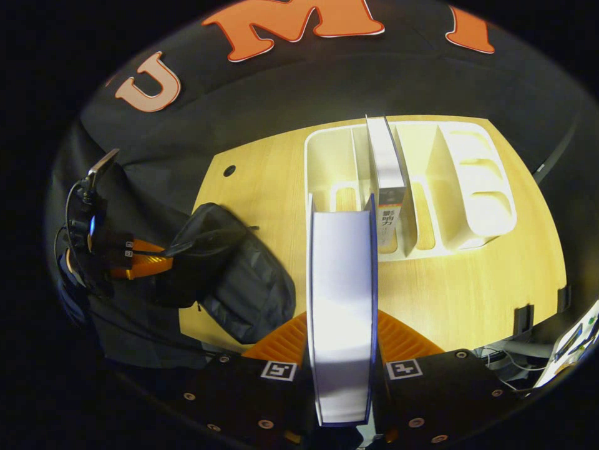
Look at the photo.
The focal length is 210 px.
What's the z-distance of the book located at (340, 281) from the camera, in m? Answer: 0.103 meters
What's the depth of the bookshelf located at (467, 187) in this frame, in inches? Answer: 8.6 inches
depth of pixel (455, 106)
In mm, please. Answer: 374 millimeters
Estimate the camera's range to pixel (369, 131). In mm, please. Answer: 238 millimeters
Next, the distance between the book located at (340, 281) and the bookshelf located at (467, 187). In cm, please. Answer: 26.9 centimeters
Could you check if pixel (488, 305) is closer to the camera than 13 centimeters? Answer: no
